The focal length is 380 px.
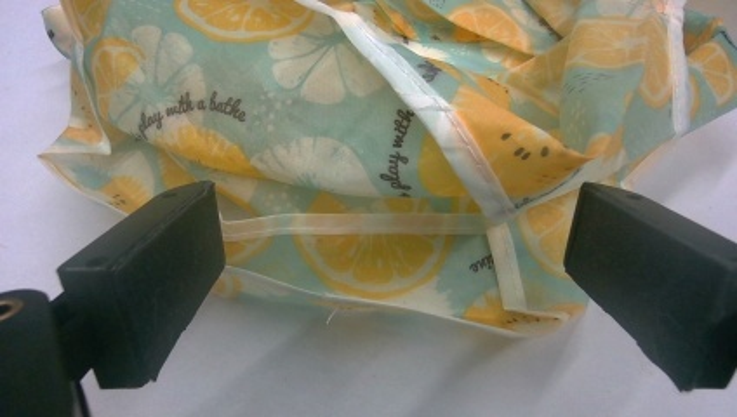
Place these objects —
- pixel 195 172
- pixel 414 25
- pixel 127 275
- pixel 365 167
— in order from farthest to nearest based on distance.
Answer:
pixel 414 25 → pixel 195 172 → pixel 365 167 → pixel 127 275

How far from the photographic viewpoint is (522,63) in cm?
19.7

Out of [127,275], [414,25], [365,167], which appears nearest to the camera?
[127,275]

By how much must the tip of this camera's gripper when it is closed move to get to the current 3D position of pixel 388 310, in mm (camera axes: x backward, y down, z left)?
(-4, 29, 4)

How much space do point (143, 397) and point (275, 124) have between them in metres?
0.10

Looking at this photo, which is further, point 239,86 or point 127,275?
point 239,86

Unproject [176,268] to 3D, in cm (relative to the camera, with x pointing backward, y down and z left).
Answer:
(-7.5, 1.2, 3.8)

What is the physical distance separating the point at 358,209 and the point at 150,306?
0.237ft

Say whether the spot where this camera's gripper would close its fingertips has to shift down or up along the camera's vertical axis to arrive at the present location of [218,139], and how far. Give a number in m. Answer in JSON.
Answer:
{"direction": "up", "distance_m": 0.024}

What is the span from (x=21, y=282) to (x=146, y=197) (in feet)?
0.18

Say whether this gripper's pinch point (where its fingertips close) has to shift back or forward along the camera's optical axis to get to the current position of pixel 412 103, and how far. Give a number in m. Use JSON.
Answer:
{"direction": "back", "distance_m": 0.019}

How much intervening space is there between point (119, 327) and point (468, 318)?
0.330 feet

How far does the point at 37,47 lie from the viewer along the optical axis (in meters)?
0.24

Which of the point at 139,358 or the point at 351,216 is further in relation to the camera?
the point at 351,216

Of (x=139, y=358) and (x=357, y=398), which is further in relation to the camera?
(x=357, y=398)

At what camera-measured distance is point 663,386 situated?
116mm

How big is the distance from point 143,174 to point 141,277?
113 millimetres

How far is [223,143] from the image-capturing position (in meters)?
0.12

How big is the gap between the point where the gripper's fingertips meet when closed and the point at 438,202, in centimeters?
2.2

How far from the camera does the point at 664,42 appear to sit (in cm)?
13.8

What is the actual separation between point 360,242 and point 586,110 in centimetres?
7.8

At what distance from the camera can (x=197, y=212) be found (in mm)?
83

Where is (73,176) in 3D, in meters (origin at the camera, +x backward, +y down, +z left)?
(-0.141, -0.012, 0.111)

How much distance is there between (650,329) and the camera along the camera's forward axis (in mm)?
70

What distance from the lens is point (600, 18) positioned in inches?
5.79

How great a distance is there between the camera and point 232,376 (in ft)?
0.40

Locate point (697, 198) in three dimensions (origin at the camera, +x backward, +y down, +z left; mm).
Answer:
(-154, -4, -135)
